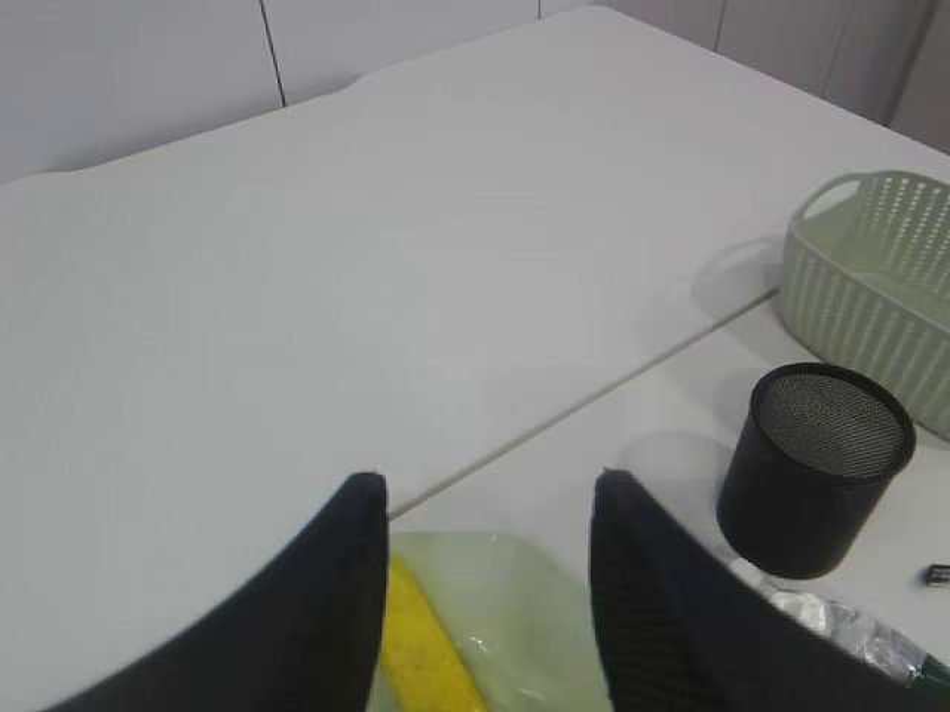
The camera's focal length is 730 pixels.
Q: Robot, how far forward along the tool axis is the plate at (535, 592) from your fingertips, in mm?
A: 216 mm.
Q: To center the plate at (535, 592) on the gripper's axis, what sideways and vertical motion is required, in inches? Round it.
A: Right: 1 in, down: 8 in.
